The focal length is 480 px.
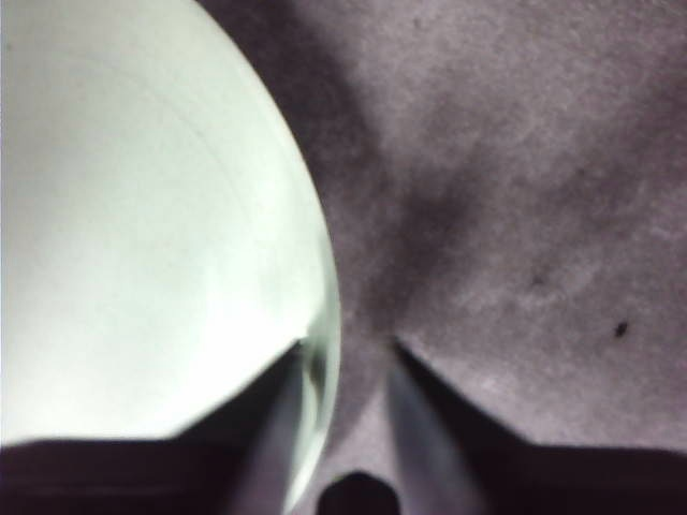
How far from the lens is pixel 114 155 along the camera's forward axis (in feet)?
0.458

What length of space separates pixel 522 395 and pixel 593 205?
55mm

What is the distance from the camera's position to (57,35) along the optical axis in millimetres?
134

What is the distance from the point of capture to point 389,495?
151mm

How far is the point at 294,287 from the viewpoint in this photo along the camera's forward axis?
0.136 metres

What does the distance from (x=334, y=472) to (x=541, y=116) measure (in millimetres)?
120

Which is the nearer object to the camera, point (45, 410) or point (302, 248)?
point (302, 248)

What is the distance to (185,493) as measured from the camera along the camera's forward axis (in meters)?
0.053

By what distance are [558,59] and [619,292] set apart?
60mm

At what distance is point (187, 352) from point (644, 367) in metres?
0.130

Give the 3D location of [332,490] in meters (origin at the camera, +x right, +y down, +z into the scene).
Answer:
(-0.006, 0.073, 0.151)

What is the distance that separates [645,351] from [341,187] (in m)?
0.091

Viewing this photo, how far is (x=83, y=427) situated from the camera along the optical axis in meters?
0.165

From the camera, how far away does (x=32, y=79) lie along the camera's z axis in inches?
5.49

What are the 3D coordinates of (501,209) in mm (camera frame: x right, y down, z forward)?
(39, -12, 126)

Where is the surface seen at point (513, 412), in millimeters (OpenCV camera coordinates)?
(46, 44, 137)

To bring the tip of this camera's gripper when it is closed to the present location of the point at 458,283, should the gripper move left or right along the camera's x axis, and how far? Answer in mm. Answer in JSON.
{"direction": "right", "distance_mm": 29}

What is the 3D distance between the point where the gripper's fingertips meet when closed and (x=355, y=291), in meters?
0.017

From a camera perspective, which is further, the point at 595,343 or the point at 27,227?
the point at 27,227

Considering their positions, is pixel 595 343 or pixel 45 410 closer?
pixel 595 343

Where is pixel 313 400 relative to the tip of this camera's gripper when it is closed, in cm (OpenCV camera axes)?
(-1.1, 1.5, 0.2)

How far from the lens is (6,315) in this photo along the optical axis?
0.162 meters

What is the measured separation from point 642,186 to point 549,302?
36 millimetres

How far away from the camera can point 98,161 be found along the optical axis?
14.1 centimetres

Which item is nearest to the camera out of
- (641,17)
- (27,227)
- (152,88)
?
(641,17)

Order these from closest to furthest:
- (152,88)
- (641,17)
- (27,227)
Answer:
(641,17)
(152,88)
(27,227)

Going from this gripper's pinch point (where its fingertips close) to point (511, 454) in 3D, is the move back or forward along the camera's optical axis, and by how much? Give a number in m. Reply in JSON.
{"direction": "back", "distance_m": 0.073}
